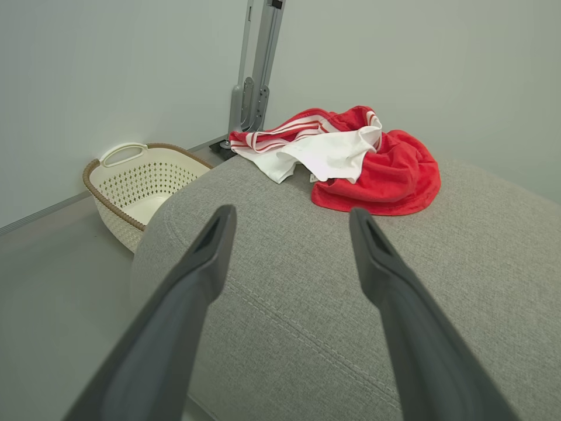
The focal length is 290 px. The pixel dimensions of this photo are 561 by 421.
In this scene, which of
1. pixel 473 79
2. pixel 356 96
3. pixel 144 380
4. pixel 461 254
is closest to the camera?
pixel 144 380

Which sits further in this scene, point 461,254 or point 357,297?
point 461,254

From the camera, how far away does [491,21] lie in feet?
1.893

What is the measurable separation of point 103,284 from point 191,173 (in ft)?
1.004

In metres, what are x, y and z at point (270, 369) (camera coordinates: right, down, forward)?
(-0.008, 0.122, 0.221)

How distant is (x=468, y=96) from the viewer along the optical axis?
665 millimetres

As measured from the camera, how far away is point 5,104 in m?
0.406

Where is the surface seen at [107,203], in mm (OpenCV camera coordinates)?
(-300, -12, 494)

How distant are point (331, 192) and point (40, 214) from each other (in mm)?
555

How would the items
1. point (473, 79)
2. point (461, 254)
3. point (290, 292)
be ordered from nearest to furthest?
point (290, 292) < point (461, 254) < point (473, 79)

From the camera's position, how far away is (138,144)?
62.8cm

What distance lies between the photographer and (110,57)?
503mm

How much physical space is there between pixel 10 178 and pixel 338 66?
0.758m

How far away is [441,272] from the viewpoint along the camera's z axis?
26.5cm

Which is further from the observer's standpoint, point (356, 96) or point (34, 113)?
point (356, 96)

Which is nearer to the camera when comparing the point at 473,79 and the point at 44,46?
the point at 44,46

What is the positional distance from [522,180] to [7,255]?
1117 mm

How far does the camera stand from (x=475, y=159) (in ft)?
2.387

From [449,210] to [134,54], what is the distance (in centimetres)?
60.7

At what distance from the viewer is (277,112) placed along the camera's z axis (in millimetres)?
934

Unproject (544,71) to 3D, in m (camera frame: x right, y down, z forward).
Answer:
(0.571, -0.300, 0.578)

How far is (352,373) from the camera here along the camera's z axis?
0.197m

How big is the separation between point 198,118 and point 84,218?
371mm
